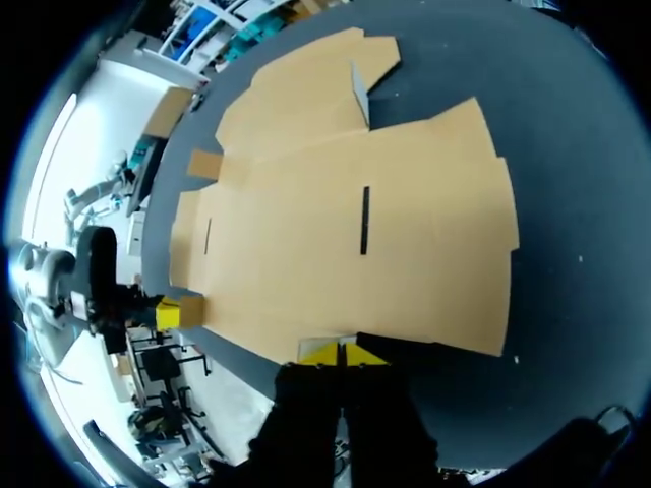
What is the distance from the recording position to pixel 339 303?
13.1 cm

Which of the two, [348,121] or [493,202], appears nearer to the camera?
[493,202]

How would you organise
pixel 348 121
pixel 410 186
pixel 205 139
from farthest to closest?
1. pixel 205 139
2. pixel 348 121
3. pixel 410 186

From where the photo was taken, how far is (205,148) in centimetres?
26.4

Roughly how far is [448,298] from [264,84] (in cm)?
33.4

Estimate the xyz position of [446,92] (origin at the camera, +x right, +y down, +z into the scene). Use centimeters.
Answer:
(7.9, -12.7, 10.7)

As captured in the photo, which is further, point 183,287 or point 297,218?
point 183,287

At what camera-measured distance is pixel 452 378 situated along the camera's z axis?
3.81 inches

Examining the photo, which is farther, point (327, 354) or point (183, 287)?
point (183, 287)

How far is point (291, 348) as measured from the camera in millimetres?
145

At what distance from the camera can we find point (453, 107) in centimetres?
10.4

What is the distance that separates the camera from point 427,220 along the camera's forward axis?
0.11 meters

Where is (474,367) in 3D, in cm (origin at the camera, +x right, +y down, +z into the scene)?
(7.5, 6.0, 9.2)

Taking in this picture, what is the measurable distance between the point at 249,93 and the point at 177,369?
303.1 cm

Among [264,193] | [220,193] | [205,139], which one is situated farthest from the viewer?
[205,139]

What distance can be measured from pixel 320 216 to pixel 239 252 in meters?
0.09

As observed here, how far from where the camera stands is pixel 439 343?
0.336 ft

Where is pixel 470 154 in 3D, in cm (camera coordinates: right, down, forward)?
(7.8, -6.4, 9.8)

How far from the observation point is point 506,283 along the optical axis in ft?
0.28

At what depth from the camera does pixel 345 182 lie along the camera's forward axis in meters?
0.14

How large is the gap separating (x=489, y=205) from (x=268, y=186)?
16.9 cm

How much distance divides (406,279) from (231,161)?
231 millimetres

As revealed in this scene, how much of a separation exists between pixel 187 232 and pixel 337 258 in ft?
0.77
